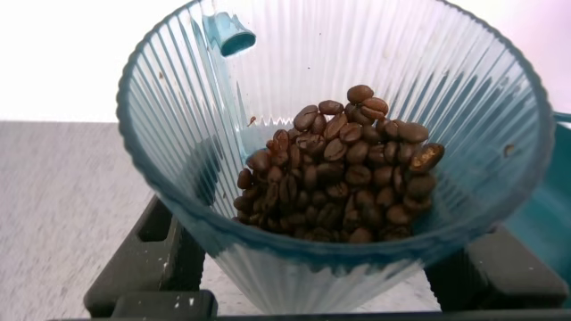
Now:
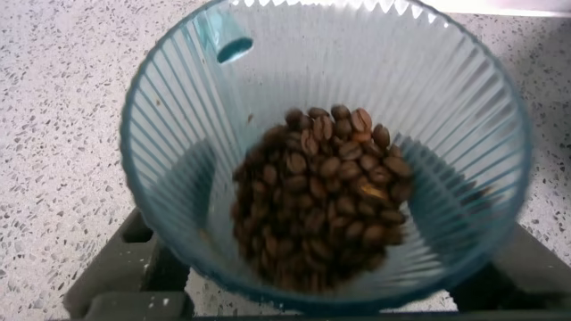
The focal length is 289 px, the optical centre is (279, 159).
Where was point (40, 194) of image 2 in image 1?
hidden
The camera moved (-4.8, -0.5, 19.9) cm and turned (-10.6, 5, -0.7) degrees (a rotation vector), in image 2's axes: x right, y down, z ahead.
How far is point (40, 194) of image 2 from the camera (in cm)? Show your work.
Match in image 1: hidden, so can't triangulate
Estimated depth ≈ 16.9 cm
